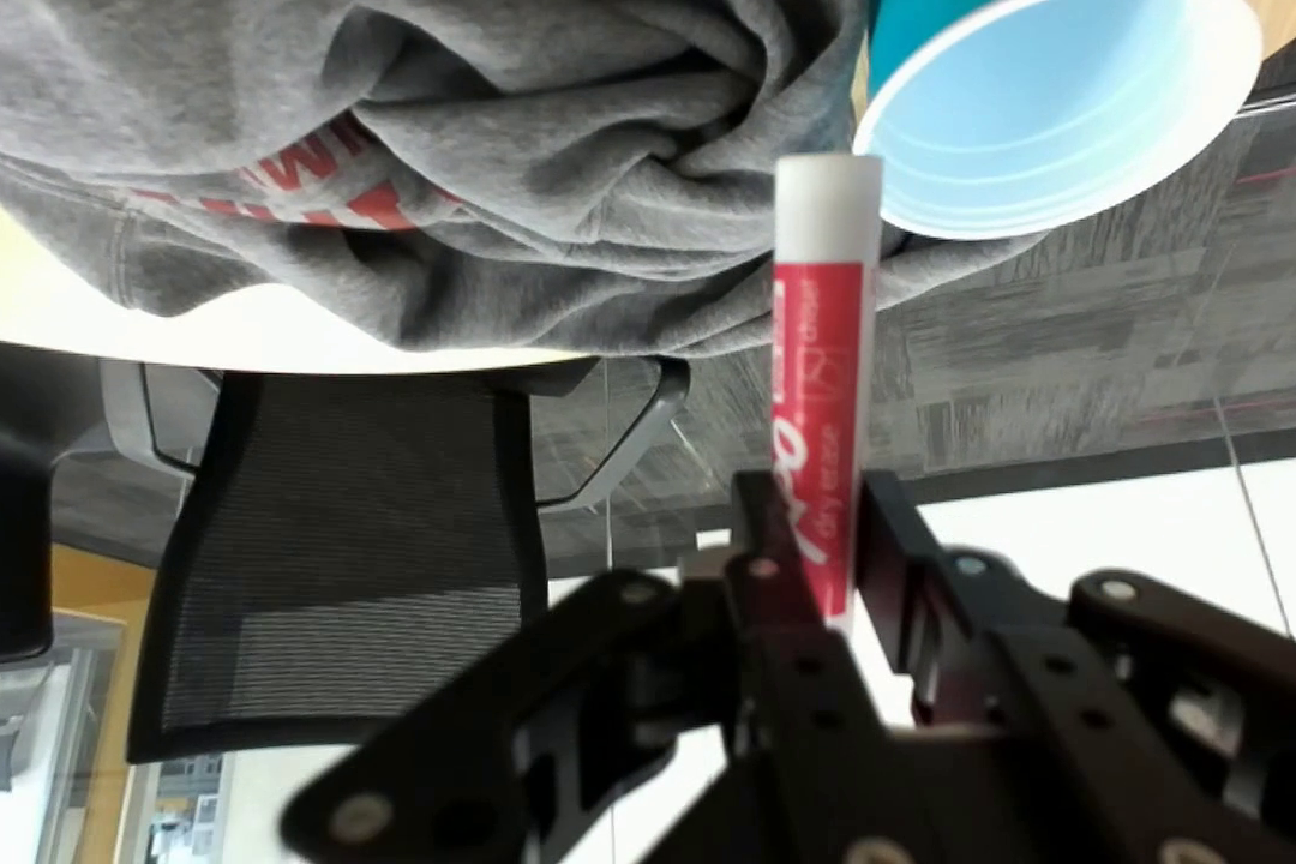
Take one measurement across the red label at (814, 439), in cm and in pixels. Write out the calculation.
Physical size: about 1.4 cm
Edge pixels: (773, 439), (856, 439)
Apparent size = 856 - 773 = 83 px
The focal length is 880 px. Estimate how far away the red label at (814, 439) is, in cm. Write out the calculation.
Depth = focal length * physical size / apparent size = 880 * 1.4 / 83 = 14.8 cm
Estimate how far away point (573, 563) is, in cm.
356.8
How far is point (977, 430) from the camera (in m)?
2.659
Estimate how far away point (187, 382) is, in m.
1.094
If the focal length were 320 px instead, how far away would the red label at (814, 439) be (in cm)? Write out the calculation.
Depth = focal length * physical size / apparent size = 320 * 1.4 / 83 = 5.4 cm
